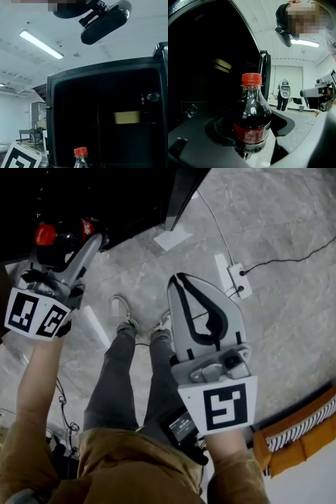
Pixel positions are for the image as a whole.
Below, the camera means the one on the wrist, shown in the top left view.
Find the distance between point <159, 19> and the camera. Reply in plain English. Maybe 218cm.
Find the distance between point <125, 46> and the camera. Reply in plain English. Maybe 331cm.
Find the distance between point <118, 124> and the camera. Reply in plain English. Maybe 42cm.
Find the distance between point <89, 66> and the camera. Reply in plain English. Maybe 38cm.
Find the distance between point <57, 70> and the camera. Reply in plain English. Maybe 486cm.
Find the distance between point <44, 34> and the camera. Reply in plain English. Maybe 301cm.
